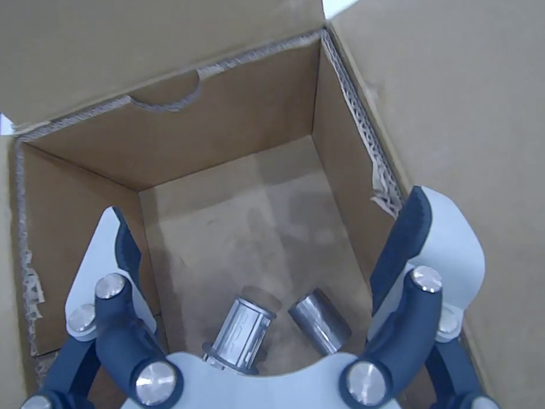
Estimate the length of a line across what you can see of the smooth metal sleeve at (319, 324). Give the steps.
Physical size: about 3.5 cm
Edges: (306, 335), (337, 310)
Apparent size = sqrt((337 - 306)^2 + (335 - 310)^2) = 40 px
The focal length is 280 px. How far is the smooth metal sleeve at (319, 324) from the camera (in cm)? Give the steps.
Distance = focal length * physical size / apparent size = 280 * 3.5 / 40 = 24.5 cm
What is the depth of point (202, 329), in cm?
28.4
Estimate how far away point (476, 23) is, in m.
0.136
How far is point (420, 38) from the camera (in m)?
0.151
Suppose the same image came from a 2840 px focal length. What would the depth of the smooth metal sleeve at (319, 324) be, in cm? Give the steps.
Distance = focal length * physical size / apparent size = 2840 * 3.5 / 40 = 248.5 cm
